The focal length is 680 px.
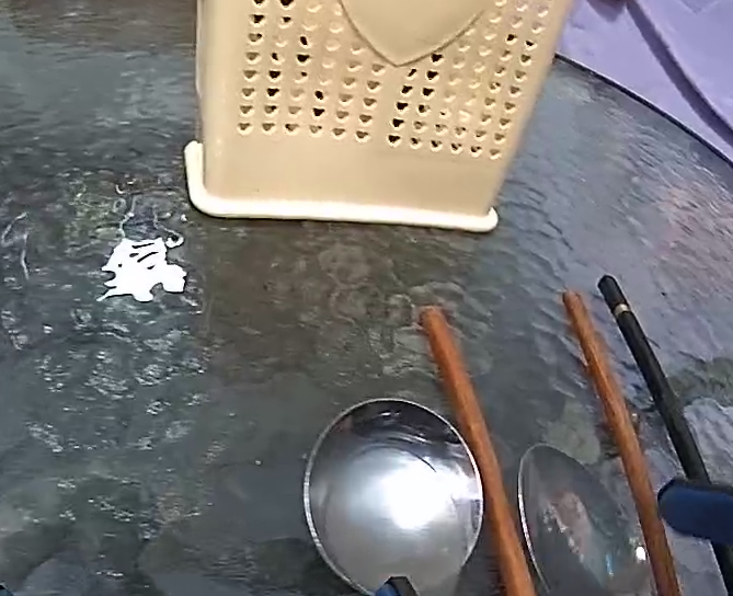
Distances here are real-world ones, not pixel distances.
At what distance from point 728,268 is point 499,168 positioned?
0.18 metres

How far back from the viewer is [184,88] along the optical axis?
0.36 meters

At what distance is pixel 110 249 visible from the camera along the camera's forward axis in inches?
9.05

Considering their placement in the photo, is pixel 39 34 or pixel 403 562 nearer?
pixel 403 562

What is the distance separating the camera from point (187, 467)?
166 millimetres

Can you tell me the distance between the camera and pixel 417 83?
0.794 ft

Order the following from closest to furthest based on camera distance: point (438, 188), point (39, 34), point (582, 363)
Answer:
point (582, 363) < point (438, 188) < point (39, 34)

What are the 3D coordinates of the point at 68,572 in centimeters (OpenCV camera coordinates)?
(-6.7, 6.3, 13.4)

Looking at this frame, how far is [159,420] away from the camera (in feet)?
0.58

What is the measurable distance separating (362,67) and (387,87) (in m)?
0.01

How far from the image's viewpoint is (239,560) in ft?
0.49

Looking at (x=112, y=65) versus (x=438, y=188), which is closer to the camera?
(x=438, y=188)

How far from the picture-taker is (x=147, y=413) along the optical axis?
17.6 centimetres

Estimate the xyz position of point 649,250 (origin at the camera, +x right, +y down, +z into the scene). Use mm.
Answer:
(151, -30, 336)

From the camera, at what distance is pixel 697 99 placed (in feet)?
2.50

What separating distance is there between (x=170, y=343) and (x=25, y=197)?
10.5 cm

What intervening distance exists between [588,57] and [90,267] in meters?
0.76

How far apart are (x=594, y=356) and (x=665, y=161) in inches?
11.37

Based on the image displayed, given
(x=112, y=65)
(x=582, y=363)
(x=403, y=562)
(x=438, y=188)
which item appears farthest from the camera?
(x=112, y=65)

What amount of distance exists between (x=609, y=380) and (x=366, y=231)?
0.367ft

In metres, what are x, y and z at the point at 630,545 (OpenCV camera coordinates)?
(0.083, 0.069, 0.183)

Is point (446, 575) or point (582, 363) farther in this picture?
point (582, 363)

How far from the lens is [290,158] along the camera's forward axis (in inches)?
9.94
